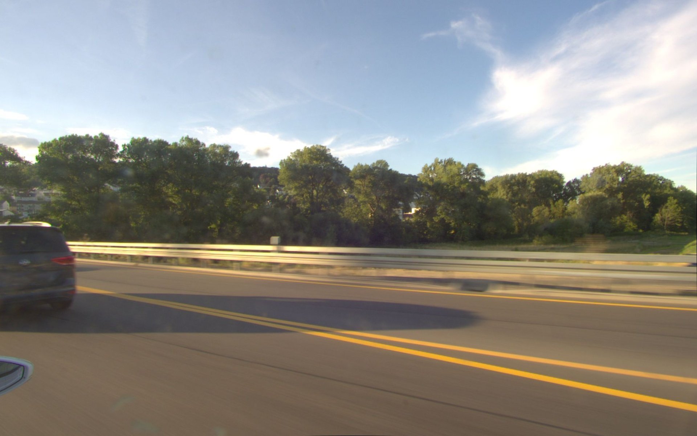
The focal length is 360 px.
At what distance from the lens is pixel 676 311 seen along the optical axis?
6743 mm

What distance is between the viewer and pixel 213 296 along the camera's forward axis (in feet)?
26.6

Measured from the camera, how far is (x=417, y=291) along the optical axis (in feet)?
29.0

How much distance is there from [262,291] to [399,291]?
3.36 m

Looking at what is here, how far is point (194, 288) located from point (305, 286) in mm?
2876

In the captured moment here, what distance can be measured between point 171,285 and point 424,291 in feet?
22.5

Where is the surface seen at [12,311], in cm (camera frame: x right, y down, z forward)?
(-509, 126, 539)

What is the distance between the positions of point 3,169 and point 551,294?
348ft

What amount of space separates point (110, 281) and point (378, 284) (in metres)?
8.02

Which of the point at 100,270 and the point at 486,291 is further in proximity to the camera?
the point at 100,270

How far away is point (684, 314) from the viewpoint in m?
6.59

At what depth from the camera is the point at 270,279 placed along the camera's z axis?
10770 millimetres

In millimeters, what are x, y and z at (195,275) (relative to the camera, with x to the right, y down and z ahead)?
(-5150, 1648, 11953)

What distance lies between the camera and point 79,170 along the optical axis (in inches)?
3123

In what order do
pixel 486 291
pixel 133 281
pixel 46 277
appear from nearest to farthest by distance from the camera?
pixel 46 277, pixel 486 291, pixel 133 281

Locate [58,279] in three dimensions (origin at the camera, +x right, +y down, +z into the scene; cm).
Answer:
(-478, 87, 586)

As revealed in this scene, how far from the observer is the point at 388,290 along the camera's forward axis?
29.3ft

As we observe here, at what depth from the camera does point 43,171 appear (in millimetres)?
78339

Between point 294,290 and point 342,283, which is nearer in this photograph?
point 294,290

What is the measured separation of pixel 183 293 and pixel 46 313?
2.62 meters

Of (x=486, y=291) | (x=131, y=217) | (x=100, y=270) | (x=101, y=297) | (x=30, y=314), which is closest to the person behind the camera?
(x=30, y=314)

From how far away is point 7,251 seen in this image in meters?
5.47
